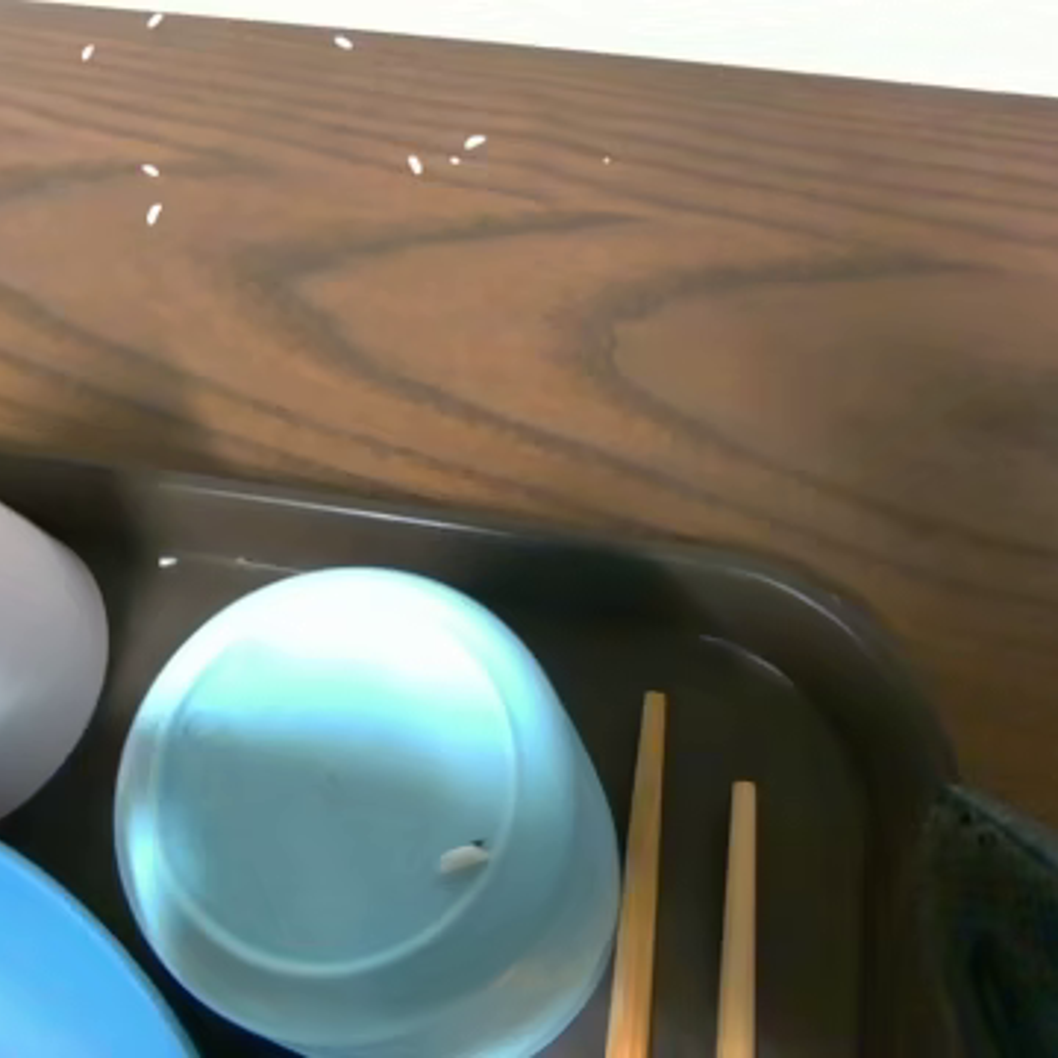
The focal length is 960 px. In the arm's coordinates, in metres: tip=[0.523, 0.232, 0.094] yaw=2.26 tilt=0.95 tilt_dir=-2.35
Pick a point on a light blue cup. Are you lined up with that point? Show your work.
Light blue cup: at (360, 750)
Where the gripper would land if lowered vertically: (448, 895)
Gap right in the image: about -0.010 m
Gap up in the image: about 0.016 m
Image right, in the arm's axes = (cos(yaw), sin(yaw)) = (cos(2.26), sin(2.26)) = (-0.636, 0.772)
Image up, in the arm's axes = (-sin(yaw), cos(yaw)) = (-0.772, -0.636)
Move = gap right * image right + gap up * image up = -0.010 * (-0.636, 0.772) + 0.016 * (-0.772, -0.636) = (-0.006, -0.018) m
New position = tip + move = (0.523, 0.232) + (-0.006, -0.018) = (0.517, 0.214) m
Distance to move = sqrt((-0.006)^2 + (-0.018)^2) = 0.019 m
Lined up (within 0.02 m)? 0.019 < 0.02, so yes
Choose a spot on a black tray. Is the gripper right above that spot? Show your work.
Black tray: at (712, 627)
Where the gripper would land if lowered vertically: (448, 895)
Gap right in the image: about 0.045 m
Gap up in the image: about 0.063 m
Image right, in the arm's axes = (cos(yaw), sin(yaw)) = (cos(2.26), sin(2.26)) = (-0.636, 0.772)
Image up, in the arm's axes = (-sin(yaw), cos(yaw)) = (-0.772, -0.636)
Move = gap right * image right + gap up * image up = 0.045 * (-0.636, 0.772) + 0.063 * (-0.772, -0.636) = (-0.077, -0.005) m
New position = tip + move = (0.523, 0.232) + (-0.077, -0.005) = (0.446, 0.227) m
Distance to move = sqrt((-0.077)^2 + (-0.005)^2) = 0.077 m
Lined up (within 0.02 m)? 0.077 >= 0.02, so no
